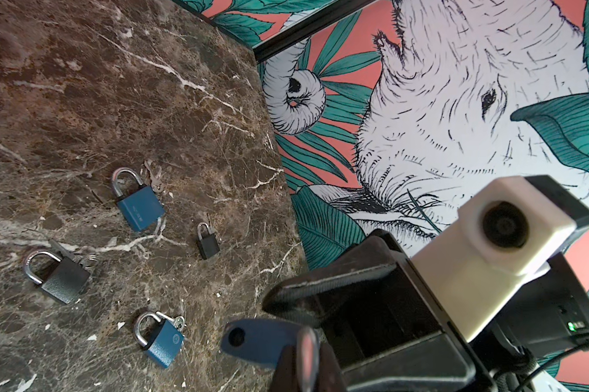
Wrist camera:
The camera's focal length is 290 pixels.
Q: For this photo, is the smaller black padlock at (207, 243) or the blue padlock at (140, 205) closer to the camera? Reply in plain English.
A: Looking at the smaller black padlock at (207, 243) and the blue padlock at (140, 205), what sits nearer the lens is the blue padlock.
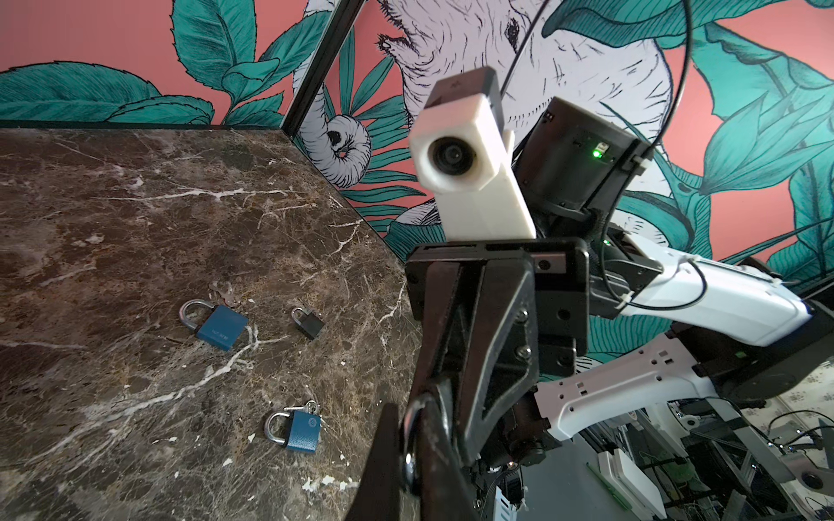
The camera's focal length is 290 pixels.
Q: For this photo, is the blue padlock at (224, 324) or the dark padlock at (305, 319) closer to the camera? Reply in plain English.
A: Looking at the blue padlock at (224, 324) and the dark padlock at (305, 319), what sits nearer the lens is the blue padlock.
